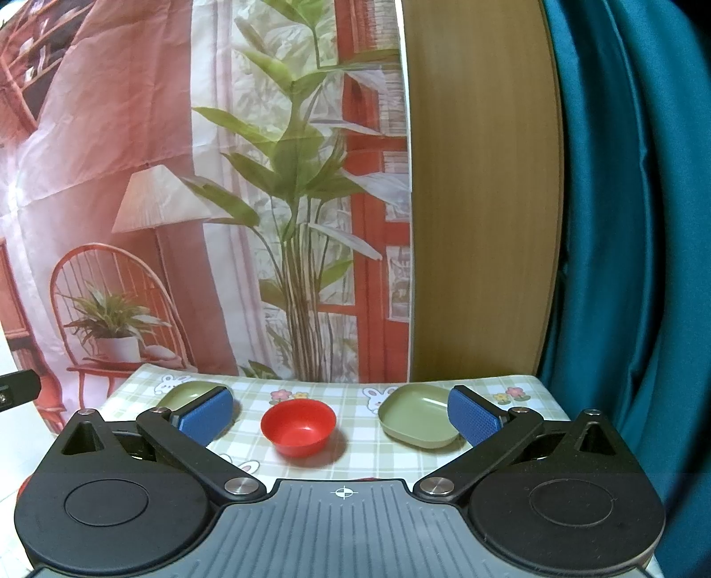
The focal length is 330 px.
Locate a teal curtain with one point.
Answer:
[622,245]

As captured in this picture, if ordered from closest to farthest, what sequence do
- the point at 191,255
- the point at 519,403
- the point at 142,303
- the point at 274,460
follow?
the point at 274,460, the point at 519,403, the point at 191,255, the point at 142,303

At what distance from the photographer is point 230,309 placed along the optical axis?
67.6cm

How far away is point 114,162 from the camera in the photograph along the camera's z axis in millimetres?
518

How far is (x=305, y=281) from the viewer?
63.5 cm

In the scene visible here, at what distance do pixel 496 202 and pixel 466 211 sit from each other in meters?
0.06

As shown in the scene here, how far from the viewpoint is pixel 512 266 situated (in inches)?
23.42

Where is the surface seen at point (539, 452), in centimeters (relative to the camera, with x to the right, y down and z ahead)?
(5.7, 4.1, 7.6)

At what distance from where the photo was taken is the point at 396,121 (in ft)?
1.66

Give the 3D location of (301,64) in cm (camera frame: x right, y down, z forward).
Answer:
(-6.7, -43.0, 46.6)

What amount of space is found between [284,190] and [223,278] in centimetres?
21.6

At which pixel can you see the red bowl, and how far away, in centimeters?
[298, 427], 52.7 centimeters

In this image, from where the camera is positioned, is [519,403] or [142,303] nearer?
[519,403]

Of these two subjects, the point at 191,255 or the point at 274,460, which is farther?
the point at 191,255

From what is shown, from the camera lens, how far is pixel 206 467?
0.203 ft

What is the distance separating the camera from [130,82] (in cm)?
45.3

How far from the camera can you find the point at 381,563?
39 mm

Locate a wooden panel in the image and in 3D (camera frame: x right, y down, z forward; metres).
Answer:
(480,200), at (0.268, -0.206, 0.568)

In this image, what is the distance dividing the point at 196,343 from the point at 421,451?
1.792ft

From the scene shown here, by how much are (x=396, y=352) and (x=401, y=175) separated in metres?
0.35
